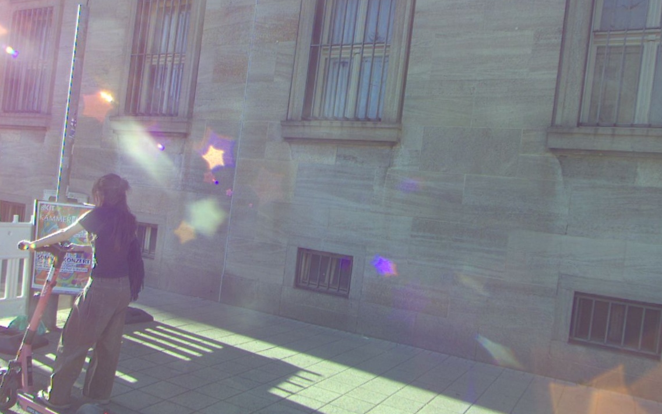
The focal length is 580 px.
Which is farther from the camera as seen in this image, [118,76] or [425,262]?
[118,76]

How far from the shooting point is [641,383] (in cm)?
598

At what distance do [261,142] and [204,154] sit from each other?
101 cm

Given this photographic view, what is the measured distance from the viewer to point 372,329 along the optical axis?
7.19 metres

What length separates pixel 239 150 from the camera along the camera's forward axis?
27.2ft

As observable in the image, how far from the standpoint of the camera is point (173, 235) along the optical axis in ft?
28.5

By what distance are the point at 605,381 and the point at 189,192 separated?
5.85 m

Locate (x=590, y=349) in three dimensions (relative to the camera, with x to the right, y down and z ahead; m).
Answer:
(2.66, 1.43, 6.25)

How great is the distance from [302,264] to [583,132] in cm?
366

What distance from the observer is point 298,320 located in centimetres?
762

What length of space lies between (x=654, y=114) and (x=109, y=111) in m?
7.78

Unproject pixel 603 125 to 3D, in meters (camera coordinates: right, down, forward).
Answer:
(2.85, -0.82, 6.44)

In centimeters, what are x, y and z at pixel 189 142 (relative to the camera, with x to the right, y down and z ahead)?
(-219, -95, 868)

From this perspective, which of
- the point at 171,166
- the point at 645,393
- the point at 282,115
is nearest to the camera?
the point at 645,393

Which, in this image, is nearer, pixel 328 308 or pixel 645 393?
pixel 645 393

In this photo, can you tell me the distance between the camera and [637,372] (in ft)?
19.7

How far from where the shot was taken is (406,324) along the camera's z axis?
701cm

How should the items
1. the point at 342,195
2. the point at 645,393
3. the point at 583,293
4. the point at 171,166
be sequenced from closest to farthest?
1. the point at 645,393
2. the point at 583,293
3. the point at 342,195
4. the point at 171,166

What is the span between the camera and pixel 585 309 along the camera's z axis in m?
6.42

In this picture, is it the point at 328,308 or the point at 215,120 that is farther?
the point at 215,120

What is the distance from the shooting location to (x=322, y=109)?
320 inches

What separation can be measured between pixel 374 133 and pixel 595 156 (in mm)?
2427

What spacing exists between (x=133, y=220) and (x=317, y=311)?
3948mm
